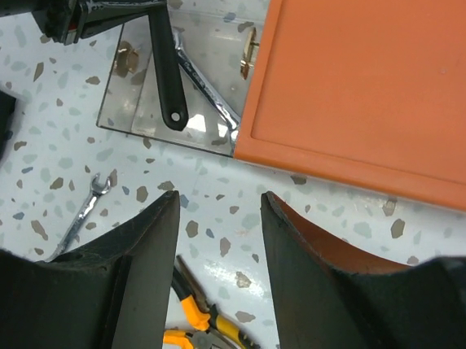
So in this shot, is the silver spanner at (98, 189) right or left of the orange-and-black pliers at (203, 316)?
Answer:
left
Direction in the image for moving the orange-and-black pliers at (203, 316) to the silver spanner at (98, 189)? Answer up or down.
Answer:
up
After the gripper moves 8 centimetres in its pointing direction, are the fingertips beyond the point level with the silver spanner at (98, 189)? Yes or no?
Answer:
No
